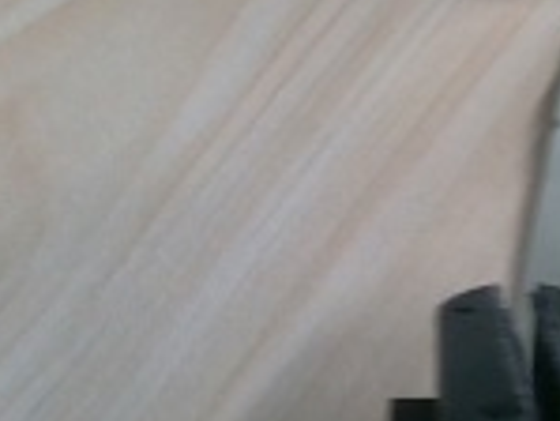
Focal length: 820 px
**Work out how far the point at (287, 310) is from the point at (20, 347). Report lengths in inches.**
roughly 1.7 inches

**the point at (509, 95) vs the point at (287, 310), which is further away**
the point at (509, 95)

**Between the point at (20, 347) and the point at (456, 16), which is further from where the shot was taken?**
the point at (456, 16)

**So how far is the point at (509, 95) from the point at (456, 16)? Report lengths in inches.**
roughly 0.8 inches

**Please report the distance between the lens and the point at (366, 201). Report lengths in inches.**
roughly 6.0 inches

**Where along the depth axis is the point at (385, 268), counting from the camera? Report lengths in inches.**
roughly 5.8 inches

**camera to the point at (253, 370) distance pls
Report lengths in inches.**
roughly 5.4 inches

